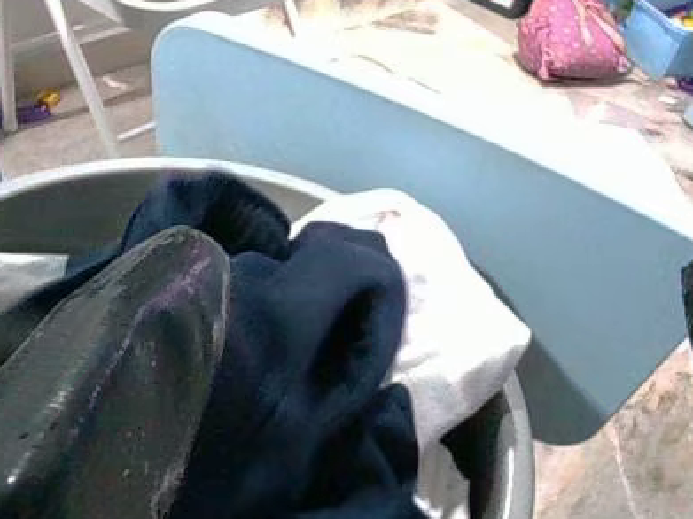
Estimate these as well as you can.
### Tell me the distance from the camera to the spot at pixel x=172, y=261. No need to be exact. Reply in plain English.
Depth: 9 centimetres.

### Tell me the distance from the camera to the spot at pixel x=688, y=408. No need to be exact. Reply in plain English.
Depth: 114 centimetres.

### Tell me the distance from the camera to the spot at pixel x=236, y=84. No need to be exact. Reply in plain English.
Depth: 48 centimetres.

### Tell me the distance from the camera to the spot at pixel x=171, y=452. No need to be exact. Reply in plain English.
Depth: 9 centimetres.

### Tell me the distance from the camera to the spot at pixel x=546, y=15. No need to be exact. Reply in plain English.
Depth: 177 centimetres.

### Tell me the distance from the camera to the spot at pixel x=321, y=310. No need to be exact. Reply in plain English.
Depth: 28 centimetres.

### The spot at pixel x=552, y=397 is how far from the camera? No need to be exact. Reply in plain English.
47 centimetres, roughly.

